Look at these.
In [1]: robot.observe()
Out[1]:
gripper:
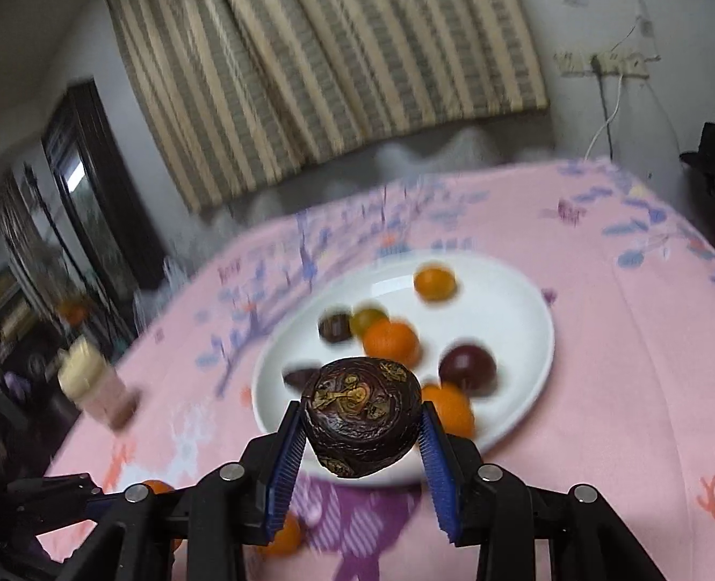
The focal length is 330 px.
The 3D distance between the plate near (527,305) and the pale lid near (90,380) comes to 51 cm.
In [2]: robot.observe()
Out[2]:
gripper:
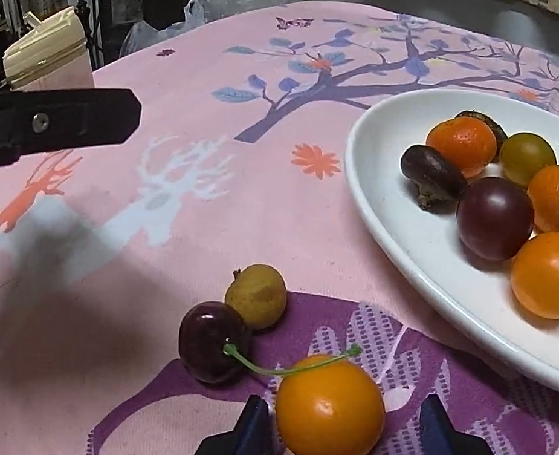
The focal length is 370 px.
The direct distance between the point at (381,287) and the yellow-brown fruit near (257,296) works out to 5 cm.
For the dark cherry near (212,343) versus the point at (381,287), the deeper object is the point at (381,287).
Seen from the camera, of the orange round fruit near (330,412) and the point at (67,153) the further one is the point at (67,153).
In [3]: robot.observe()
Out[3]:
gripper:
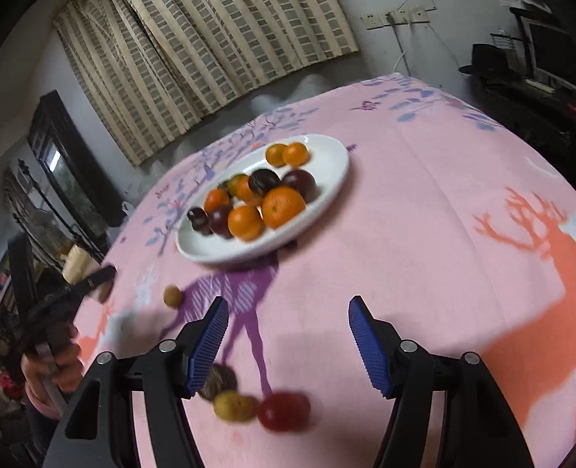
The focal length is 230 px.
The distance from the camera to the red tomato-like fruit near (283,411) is 10 cm.
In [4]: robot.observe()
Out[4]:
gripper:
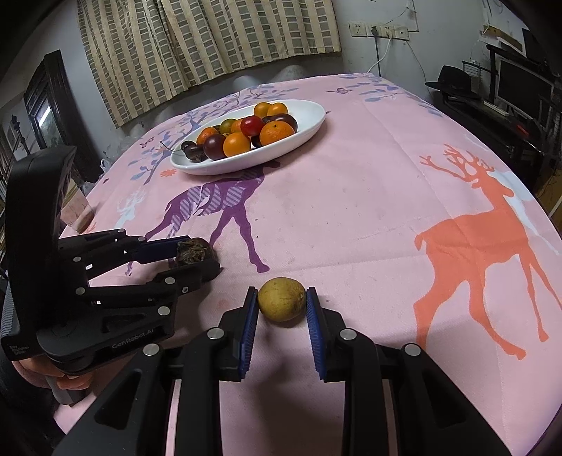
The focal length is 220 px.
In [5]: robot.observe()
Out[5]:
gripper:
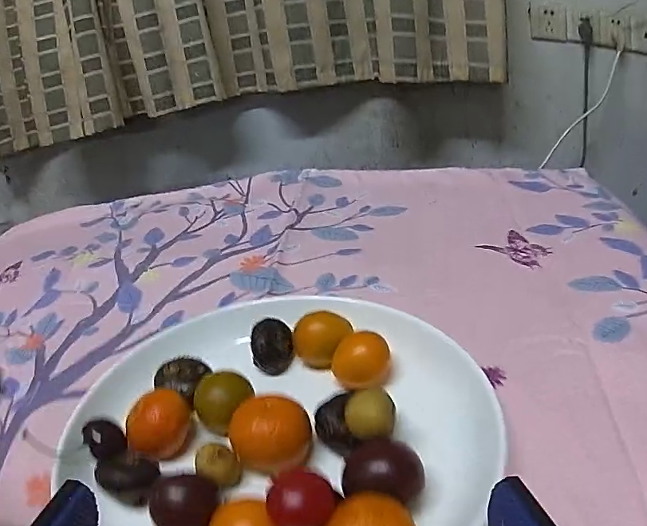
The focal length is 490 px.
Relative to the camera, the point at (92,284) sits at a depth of 49 cm.
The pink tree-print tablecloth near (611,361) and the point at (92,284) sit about 49 cm from each other.
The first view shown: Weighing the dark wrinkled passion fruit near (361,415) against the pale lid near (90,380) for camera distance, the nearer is the dark wrinkled passion fruit.
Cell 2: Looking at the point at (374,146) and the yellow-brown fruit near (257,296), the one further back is the point at (374,146).
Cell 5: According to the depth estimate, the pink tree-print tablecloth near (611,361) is 30 cm from the camera.
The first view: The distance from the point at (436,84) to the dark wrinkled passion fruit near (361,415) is 103 cm.
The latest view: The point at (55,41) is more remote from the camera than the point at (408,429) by 61 cm.
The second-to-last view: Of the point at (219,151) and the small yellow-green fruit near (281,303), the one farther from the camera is the point at (219,151).
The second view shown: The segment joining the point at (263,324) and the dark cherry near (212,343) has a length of 3 cm.
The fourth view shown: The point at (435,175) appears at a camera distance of 18 cm.
